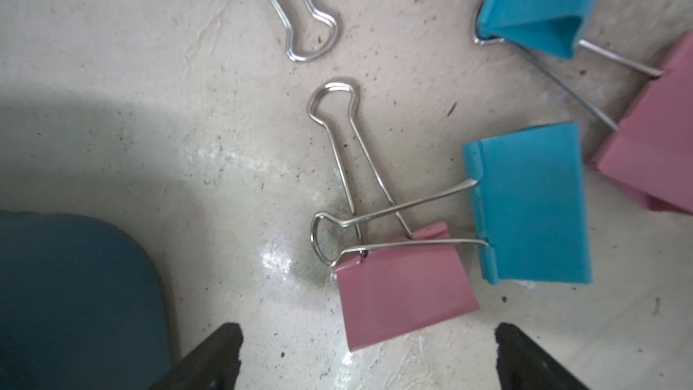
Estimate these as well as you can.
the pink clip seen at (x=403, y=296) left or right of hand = right
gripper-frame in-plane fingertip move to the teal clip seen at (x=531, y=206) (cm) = right 5.5 / up 4.3
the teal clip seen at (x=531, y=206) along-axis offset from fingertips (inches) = 0.7
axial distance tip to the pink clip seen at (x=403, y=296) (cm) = 1.3
